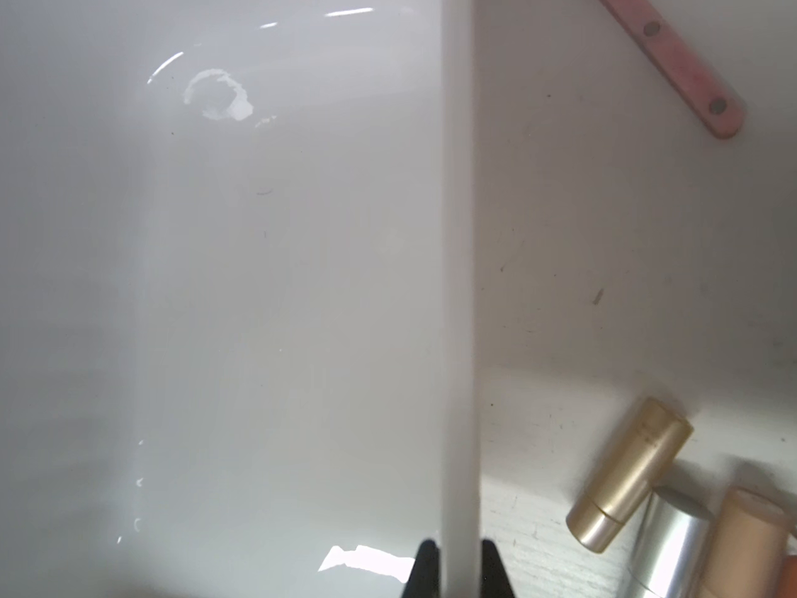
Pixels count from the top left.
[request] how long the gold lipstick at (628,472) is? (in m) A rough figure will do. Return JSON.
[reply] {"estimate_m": 0.06}
